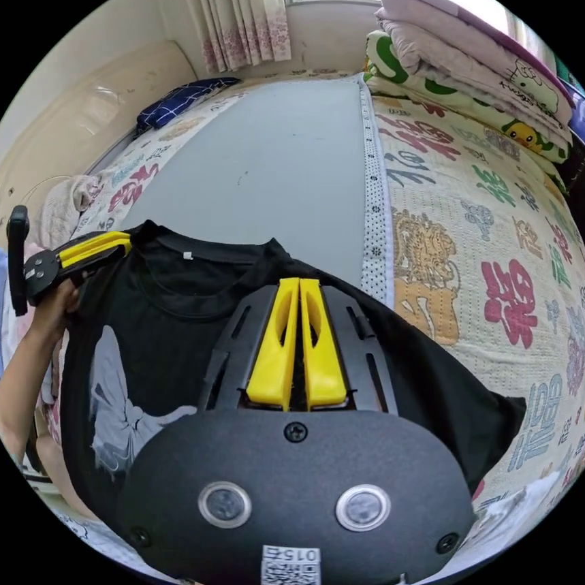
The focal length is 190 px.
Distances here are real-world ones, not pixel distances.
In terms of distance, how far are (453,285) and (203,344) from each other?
329 millimetres

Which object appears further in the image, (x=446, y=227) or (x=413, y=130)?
(x=413, y=130)

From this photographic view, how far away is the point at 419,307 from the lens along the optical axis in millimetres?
204

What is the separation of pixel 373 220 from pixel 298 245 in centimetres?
11.2

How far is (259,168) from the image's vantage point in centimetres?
31.5

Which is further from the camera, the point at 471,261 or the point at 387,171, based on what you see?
the point at 387,171

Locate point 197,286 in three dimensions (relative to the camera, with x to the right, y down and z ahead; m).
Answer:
(-0.125, -0.007, 0.235)

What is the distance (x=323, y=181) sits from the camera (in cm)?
27.8

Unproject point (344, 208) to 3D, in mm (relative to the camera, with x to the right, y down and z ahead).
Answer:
(75, -121, 254)

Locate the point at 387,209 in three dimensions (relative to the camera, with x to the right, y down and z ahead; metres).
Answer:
(0.141, -0.123, 0.249)

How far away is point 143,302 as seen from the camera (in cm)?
24.3

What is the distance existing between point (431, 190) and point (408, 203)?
0.072 metres

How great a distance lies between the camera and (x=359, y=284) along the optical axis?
214 mm

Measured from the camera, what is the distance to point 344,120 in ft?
1.182

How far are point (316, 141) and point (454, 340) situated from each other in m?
0.431

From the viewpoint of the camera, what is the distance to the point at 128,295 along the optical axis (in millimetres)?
253

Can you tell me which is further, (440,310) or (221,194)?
(221,194)

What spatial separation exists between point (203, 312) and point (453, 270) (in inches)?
13.28

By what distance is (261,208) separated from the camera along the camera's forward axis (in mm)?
275

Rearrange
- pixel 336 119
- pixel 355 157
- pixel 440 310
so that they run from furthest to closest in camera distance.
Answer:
pixel 336 119 > pixel 355 157 > pixel 440 310

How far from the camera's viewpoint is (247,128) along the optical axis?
1.322ft

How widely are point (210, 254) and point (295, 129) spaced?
14.83 inches

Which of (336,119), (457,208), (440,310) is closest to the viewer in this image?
(440,310)
